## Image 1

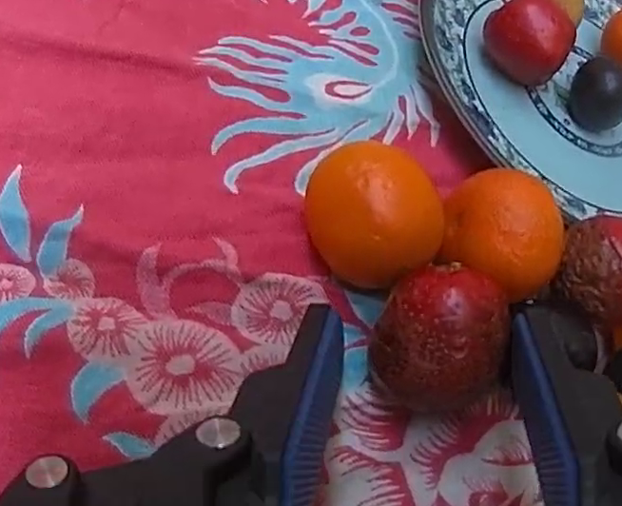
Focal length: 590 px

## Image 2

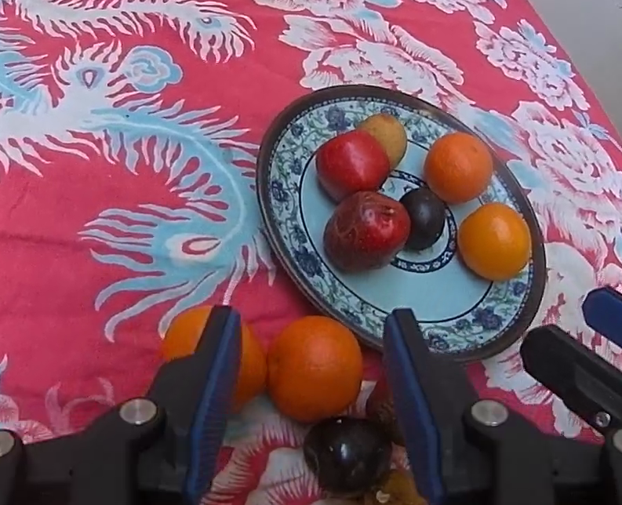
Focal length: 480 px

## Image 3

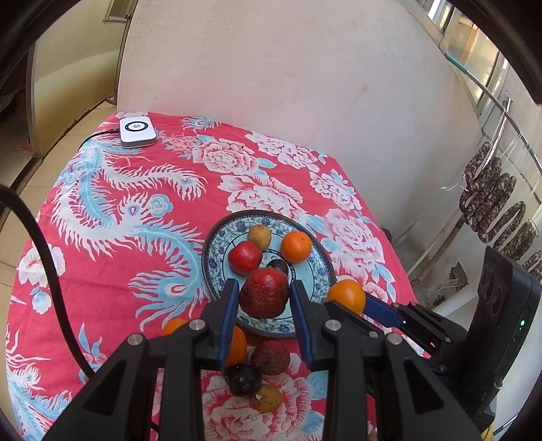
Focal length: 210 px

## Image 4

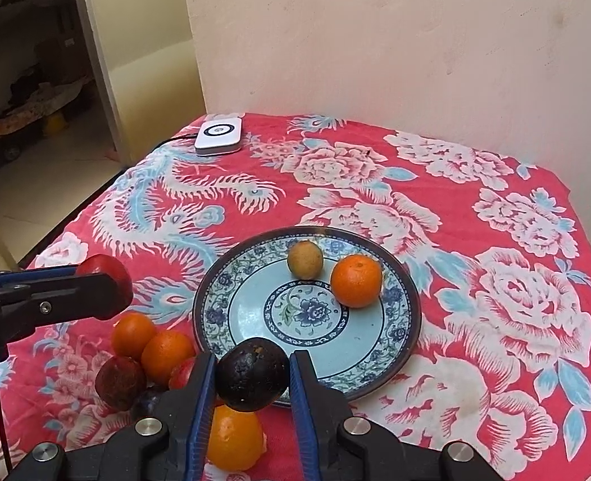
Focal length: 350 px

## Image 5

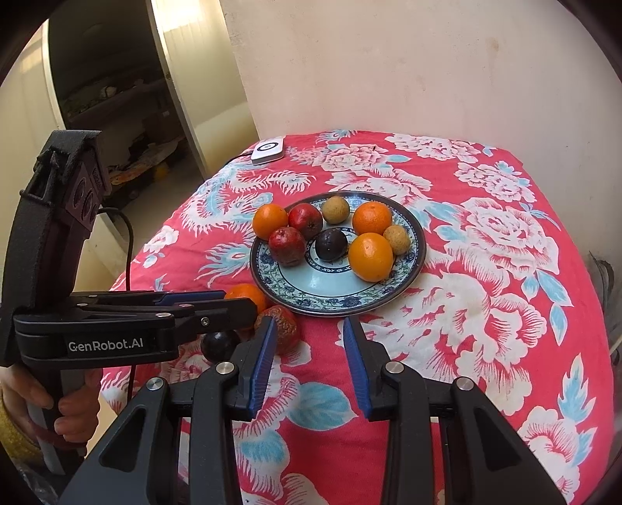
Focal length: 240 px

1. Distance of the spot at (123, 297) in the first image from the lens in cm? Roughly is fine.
13 cm
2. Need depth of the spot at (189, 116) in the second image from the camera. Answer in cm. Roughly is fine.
21 cm
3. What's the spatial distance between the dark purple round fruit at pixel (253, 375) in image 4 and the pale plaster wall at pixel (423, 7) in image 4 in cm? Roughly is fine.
45 cm
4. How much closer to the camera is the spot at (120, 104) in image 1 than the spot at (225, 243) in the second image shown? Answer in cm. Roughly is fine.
4 cm
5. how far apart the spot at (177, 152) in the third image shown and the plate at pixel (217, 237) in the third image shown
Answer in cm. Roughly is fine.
17 cm
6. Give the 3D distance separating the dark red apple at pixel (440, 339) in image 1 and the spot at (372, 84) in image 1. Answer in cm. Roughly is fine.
9 cm
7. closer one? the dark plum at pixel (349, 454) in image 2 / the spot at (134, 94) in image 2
the dark plum at pixel (349, 454) in image 2
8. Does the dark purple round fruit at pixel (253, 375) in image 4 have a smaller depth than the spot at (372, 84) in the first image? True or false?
true
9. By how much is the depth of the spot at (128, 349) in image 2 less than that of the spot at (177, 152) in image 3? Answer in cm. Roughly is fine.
13 cm
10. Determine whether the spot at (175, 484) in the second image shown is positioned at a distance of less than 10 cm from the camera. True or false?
true
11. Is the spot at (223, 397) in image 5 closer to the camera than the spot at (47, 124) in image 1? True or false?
true
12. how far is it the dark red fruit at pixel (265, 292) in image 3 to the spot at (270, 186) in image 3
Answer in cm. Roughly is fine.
23 cm
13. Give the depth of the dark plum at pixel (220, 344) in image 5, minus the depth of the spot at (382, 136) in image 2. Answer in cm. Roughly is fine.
-7 cm
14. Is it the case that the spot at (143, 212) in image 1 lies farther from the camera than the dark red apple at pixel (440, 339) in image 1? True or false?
true
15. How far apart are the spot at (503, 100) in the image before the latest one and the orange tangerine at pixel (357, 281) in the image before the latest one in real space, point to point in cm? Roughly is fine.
37 cm
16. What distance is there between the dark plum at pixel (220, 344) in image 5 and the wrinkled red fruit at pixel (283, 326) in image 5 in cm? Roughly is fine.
4 cm
